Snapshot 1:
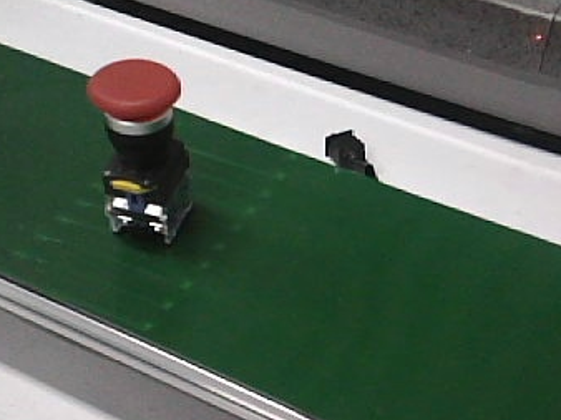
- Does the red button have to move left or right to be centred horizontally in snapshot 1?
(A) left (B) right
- B
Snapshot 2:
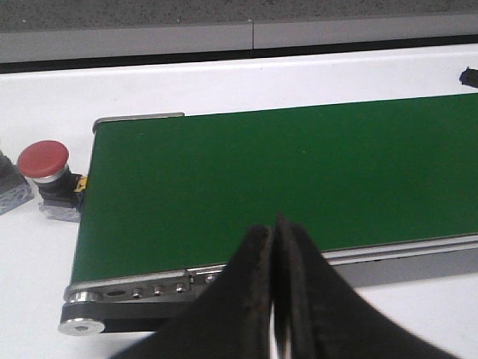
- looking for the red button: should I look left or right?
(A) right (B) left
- B
